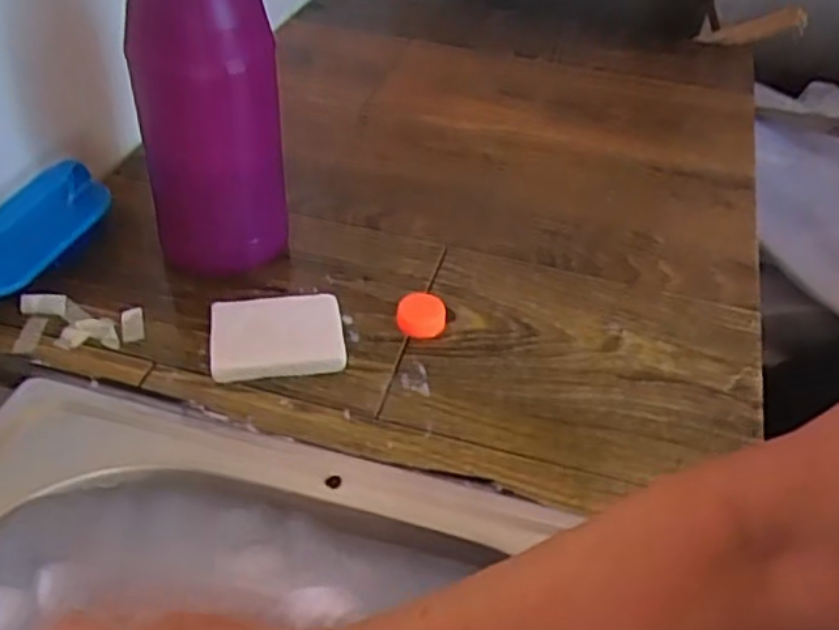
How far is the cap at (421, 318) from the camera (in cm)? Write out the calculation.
Opposite edges: (395, 315), (446, 315)
Actual size ≈ 3.3 cm
Size in the image = 446 − 395 = 51 px
Focal length ≈ 820 px
Depth = focal length × actual size ÷ size in the image = 820 × 3.3 ÷ 51 = 53.1 cm
